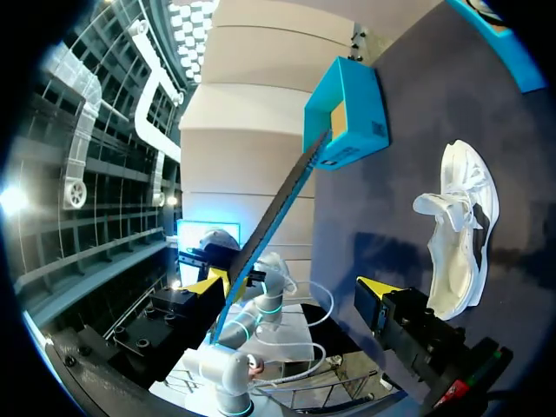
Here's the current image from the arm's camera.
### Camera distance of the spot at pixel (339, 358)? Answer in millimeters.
Somewhere near 1707 millimeters.

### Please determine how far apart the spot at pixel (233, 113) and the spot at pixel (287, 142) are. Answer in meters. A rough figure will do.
Close to 0.63 meters.

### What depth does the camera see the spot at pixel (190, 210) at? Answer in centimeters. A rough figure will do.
181 centimeters or so.

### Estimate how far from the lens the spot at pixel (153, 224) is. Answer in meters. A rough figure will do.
5.34 meters from the camera.

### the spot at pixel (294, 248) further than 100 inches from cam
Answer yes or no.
no

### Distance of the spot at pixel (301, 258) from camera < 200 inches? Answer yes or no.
yes

